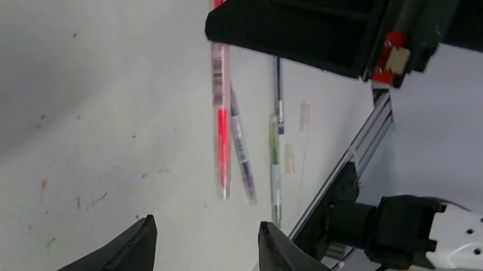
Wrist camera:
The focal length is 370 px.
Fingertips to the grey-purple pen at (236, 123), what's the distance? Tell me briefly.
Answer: I estimate 8.6 in.
